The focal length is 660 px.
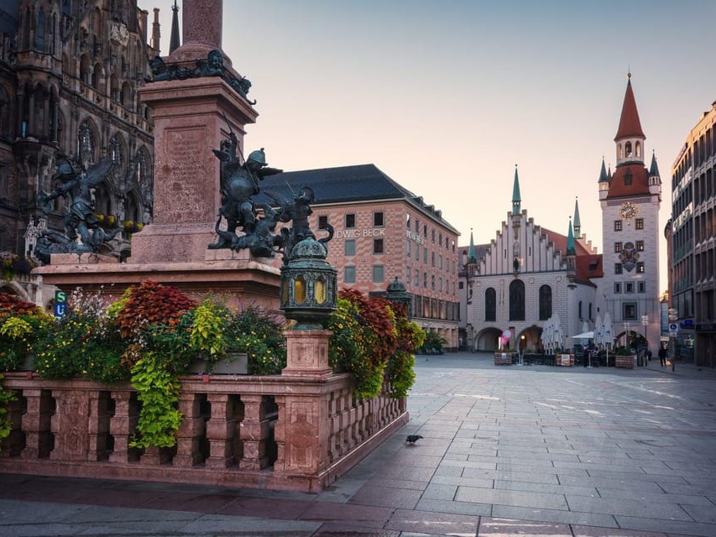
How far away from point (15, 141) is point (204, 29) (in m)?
30.2

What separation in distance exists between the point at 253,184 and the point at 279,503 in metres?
4.31

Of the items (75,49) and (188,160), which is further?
(75,49)

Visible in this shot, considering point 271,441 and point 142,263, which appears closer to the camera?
point 271,441

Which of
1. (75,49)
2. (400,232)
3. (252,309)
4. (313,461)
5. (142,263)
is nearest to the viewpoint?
(313,461)

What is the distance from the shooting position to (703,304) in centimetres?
4555

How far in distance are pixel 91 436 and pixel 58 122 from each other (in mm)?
35480

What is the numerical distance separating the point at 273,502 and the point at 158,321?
6.77ft

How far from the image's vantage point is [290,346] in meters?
6.47

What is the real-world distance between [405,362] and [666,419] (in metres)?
6.47

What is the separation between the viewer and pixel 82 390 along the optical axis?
671 cm

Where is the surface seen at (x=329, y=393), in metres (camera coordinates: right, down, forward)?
(-0.29, 1.27, 6.66)

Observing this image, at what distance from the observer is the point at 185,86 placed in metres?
9.43

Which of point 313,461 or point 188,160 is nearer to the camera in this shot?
point 313,461

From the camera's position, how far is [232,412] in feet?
21.9

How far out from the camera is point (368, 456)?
27.4ft

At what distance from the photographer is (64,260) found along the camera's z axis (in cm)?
941

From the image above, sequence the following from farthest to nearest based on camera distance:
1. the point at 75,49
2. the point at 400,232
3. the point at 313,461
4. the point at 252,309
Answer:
the point at 400,232
the point at 75,49
the point at 252,309
the point at 313,461

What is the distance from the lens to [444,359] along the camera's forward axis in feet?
181

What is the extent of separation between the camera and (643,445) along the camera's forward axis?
986 cm

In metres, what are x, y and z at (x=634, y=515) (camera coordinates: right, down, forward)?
(2.45, 2.18, 5.81)

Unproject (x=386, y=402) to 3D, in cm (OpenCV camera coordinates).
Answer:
(44, 209, 1022)

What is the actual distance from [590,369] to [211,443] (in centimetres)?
3597
